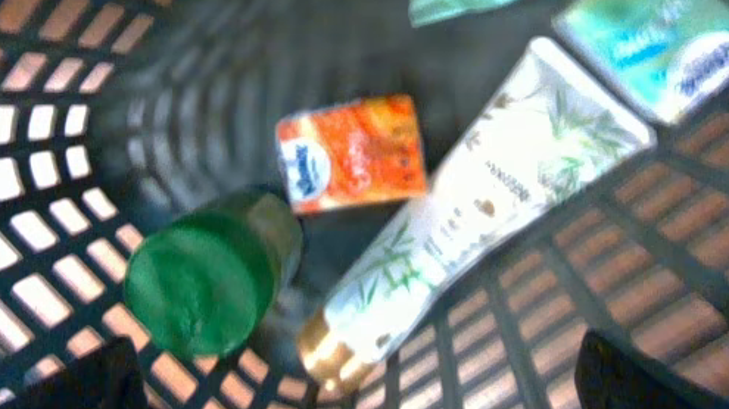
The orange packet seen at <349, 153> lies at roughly 0.252 m from the camera.
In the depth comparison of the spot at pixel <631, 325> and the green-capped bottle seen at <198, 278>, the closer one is the spot at pixel <631, 325>.
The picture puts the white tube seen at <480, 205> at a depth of 0.235 m.
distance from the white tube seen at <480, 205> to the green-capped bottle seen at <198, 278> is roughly 0.137 m
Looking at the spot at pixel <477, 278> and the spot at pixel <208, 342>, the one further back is the spot at pixel <477, 278>.
